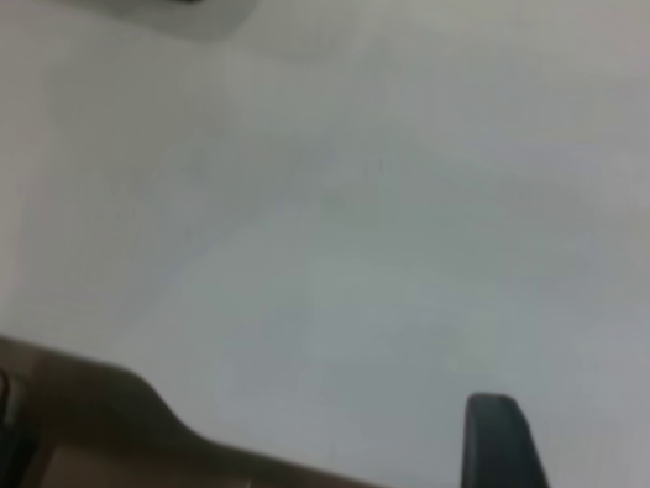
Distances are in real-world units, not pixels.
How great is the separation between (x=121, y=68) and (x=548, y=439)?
0.338 metres

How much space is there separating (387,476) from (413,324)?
8.4 cm

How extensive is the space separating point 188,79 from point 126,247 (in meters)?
0.116

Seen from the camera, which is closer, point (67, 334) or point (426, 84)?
point (67, 334)

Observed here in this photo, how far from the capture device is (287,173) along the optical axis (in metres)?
0.456

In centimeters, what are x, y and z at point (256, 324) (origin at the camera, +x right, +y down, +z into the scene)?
(-3.9, 4.5, 42.4)

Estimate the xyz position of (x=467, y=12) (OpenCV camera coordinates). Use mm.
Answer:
(93, -150, 493)

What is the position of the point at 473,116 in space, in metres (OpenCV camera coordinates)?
(0.092, -0.079, 0.467)

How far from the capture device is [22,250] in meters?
0.442

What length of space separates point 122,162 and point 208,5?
4.79 inches

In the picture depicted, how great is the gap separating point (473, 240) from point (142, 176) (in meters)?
0.201

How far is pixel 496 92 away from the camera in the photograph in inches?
18.62

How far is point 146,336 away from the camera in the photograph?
1.386 feet

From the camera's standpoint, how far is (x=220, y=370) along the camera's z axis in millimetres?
415

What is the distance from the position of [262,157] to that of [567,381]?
21.9 centimetres

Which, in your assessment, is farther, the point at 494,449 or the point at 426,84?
the point at 426,84

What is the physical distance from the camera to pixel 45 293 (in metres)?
0.432

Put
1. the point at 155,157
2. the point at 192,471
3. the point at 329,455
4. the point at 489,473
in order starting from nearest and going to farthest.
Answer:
1. the point at 489,473
2. the point at 329,455
3. the point at 155,157
4. the point at 192,471

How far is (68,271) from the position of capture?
437 mm

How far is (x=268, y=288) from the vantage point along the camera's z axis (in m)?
0.431

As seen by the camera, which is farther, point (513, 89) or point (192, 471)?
point (192, 471)

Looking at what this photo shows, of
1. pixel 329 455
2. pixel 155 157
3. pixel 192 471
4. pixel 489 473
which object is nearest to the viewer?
pixel 489 473

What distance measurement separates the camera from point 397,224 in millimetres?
443
